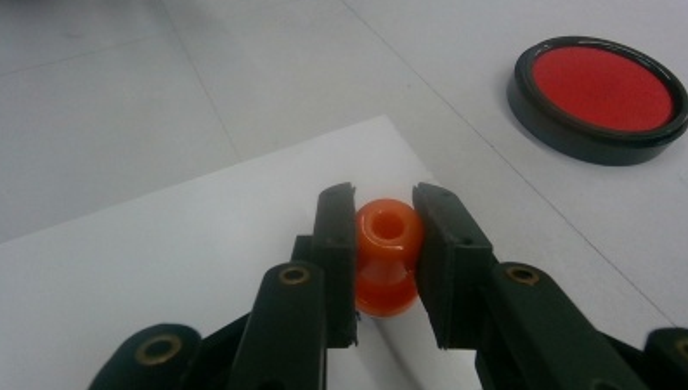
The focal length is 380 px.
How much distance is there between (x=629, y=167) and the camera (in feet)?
0.476

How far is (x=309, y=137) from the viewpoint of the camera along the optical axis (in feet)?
0.506

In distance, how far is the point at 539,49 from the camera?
168 mm

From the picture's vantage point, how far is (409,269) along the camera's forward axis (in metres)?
0.086

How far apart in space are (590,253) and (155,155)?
162 mm

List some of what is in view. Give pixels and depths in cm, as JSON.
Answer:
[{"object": "orange stamp", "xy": [385, 257], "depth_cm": 8.0}, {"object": "paper", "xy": [158, 274], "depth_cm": 12.0}]

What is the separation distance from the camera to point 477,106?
0.542 feet

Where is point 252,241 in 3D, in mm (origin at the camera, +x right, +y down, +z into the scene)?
(-31, 16, 127)

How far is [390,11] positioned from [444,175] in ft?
0.386

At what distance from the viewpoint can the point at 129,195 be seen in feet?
0.452

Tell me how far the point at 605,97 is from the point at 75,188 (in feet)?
0.686

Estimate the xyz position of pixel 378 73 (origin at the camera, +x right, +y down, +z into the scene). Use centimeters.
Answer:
(1.7, -5.7, 17.8)

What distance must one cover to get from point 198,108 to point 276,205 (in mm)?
64

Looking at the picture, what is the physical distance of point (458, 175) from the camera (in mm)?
143

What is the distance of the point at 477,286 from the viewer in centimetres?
6.8

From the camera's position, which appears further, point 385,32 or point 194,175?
point 385,32

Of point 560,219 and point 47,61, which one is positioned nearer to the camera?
point 560,219
